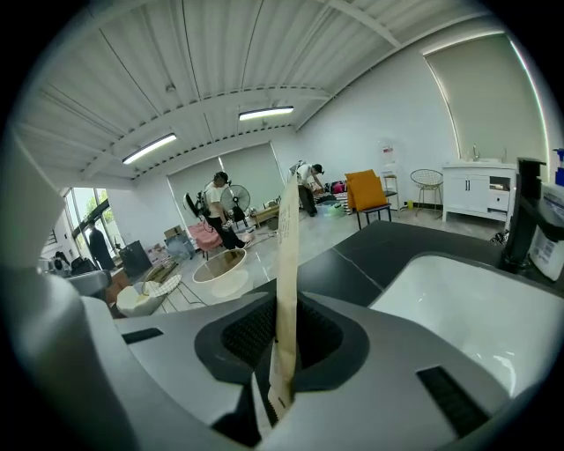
Query: How far is pixel 302,186 from me, looking through this camera?
Result: 3.18 metres
Query: 0.5 metres: is pixel 166,284 farther than that from the camera? (Y/N)
Result: Y
Query: Is pixel 189,140 in front of pixel 254,262, as seen from the camera? (Y/N)
Result: N
